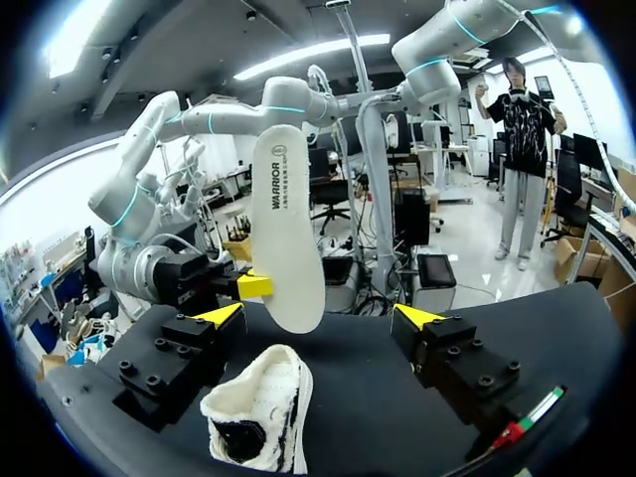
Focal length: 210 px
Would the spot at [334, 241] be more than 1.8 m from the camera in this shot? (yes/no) no
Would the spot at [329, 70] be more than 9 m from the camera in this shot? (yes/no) no
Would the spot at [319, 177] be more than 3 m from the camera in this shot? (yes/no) no
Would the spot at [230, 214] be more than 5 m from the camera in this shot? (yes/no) no
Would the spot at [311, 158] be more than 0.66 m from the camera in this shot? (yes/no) yes
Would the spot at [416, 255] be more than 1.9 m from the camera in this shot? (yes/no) no
